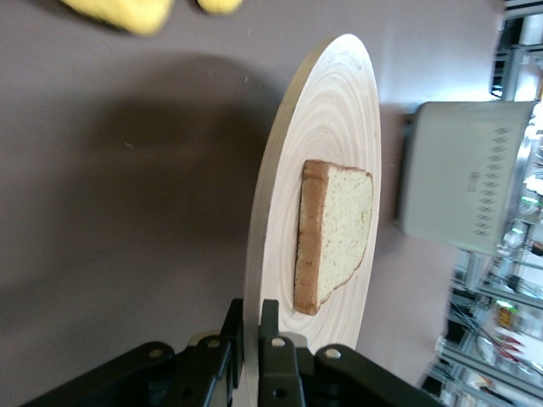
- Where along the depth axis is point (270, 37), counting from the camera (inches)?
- 11.1 inches
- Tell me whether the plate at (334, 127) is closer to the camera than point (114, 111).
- no
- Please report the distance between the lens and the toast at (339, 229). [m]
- 0.259 metres
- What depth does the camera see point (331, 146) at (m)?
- 0.258 metres
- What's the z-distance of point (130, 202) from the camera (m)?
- 0.218 metres
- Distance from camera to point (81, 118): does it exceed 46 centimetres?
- no
